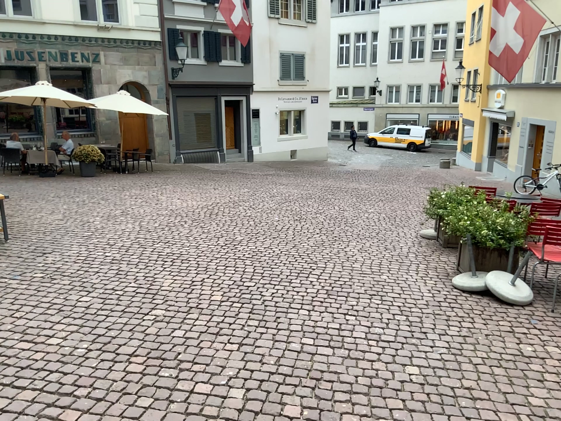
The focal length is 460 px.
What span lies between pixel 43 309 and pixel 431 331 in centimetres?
312

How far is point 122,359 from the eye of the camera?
2.99m

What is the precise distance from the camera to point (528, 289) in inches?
182

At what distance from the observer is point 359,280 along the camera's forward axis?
488 centimetres

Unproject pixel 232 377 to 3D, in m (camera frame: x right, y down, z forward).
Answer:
(-0.27, 1.02, 2.84)

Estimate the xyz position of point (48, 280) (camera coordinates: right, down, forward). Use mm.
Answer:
(-2163, 664, 4406)

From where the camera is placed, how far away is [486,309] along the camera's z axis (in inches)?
167

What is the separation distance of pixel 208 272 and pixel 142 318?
1314 mm

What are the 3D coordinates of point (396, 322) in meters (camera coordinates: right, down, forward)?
(1.00, 0.93, 3.85)

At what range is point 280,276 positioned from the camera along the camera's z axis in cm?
488

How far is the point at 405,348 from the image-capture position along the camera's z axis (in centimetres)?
338

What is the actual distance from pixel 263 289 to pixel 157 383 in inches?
72.4

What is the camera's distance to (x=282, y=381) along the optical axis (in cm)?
283

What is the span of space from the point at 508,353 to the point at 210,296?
2451mm

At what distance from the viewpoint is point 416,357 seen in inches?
128

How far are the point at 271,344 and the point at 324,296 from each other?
1.18 m

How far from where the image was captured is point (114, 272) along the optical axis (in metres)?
4.76
